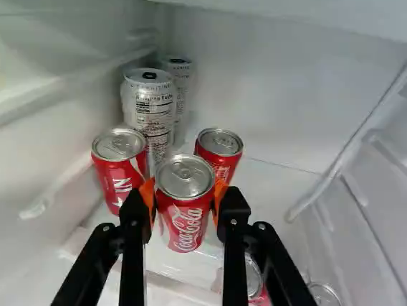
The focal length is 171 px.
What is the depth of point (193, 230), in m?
0.149
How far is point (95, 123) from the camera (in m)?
0.187
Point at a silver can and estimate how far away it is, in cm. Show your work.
Location: (149, 109)
Edges: (123, 117), (176, 117)
Size in pixels = 176 - 123 = 53 px
Physical size ≈ 6.4 cm
Depth = focal length × physical size / size in pixels = 171 × 6.4 / 53 = 20.6 cm
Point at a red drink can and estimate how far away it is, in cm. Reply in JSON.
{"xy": [186, 220], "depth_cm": 13.8}
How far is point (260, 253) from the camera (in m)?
0.112
